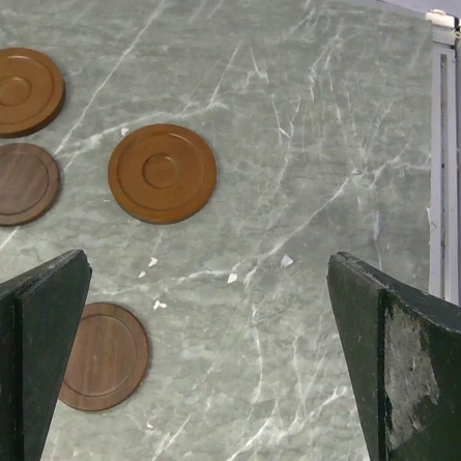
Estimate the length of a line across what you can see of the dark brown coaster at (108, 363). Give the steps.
Physical size: about 8.7 cm
Edges: (94, 410), (124, 308)
Apparent size = sqrt((124 - 94)^2 + (410 - 308)^2) = 106 px
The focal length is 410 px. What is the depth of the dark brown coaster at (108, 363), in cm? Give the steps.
Distance = focal length * physical size / apparent size = 410 * 8.7 / 106 = 33.7 cm
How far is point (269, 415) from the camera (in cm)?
35.3
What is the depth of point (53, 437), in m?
0.34
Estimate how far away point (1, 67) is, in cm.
44.3
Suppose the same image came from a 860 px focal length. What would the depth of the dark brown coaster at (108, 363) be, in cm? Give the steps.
Distance = focal length * physical size / apparent size = 860 * 8.7 / 106 = 70.6 cm
